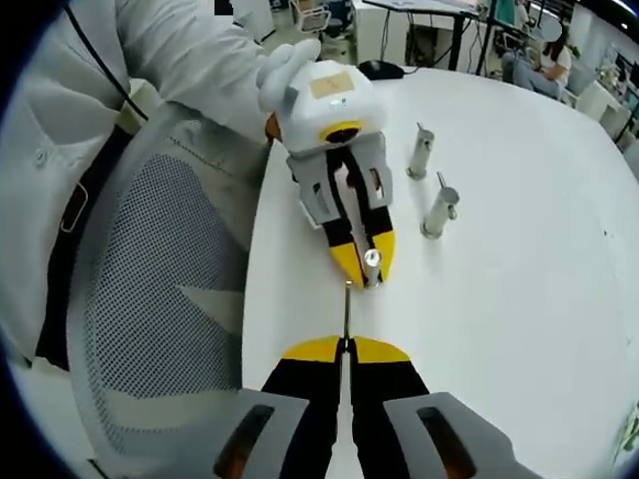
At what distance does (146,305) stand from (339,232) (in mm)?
201

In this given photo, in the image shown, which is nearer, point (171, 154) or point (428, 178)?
point (171, 154)

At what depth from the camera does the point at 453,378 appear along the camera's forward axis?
0.16 meters

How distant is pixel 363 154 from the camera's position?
18.1 cm

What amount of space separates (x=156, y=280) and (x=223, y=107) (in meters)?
0.21

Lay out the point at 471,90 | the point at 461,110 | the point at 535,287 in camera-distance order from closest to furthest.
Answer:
the point at 535,287
the point at 461,110
the point at 471,90

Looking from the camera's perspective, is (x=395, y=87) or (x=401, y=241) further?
(x=395, y=87)

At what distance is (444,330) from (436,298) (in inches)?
1.31

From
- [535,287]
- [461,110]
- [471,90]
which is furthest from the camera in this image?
[471,90]

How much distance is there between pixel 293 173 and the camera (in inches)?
7.37

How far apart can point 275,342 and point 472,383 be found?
198mm

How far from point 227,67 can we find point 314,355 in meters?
0.29

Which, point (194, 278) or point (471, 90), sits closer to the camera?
point (194, 278)

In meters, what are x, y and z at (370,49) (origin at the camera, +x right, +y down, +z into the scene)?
(0.389, -1.601, 1.445)

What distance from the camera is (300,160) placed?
7.20 inches

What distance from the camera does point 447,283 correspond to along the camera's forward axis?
0.670ft

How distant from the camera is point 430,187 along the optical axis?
257 mm

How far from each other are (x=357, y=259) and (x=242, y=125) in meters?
0.21

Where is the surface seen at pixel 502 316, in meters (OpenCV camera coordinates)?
(0.186, 0.082, 0.176)

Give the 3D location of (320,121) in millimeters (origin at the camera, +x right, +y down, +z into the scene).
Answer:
(0, -68, 122)

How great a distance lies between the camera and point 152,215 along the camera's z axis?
20.0 centimetres

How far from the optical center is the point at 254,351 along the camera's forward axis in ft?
0.68

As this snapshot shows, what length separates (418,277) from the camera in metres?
0.21
